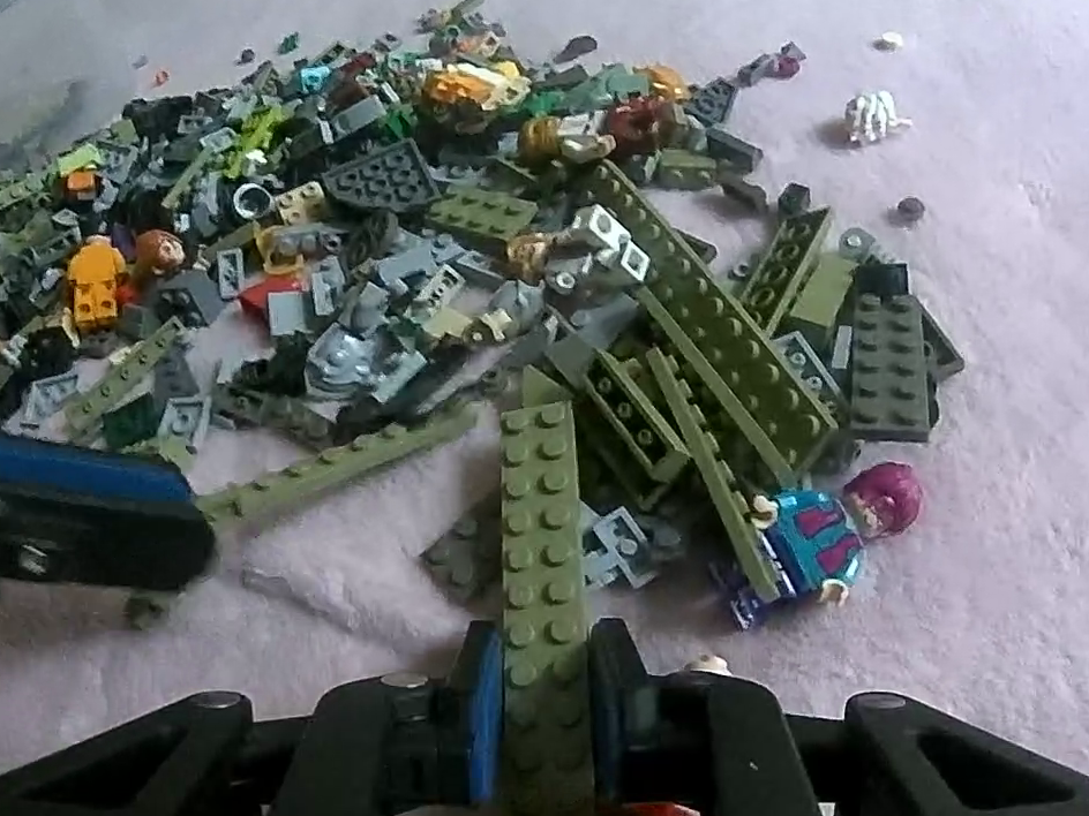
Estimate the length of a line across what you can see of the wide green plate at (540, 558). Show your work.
True size: about 1.6 cm
Edge pixels: (500, 618), (588, 618)
Size in pixels = 588 - 500 = 88 px
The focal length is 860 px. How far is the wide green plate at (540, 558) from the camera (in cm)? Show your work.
Depth = focal length * true size / size in pixels = 860 * 1.6 / 88 = 15.6 cm
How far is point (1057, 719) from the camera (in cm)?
15.1
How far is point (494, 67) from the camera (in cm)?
31.5
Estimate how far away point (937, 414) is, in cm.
17.7
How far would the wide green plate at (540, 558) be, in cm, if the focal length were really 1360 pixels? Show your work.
Depth = focal length * true size / size in pixels = 1360 * 1.6 / 88 = 24.7 cm
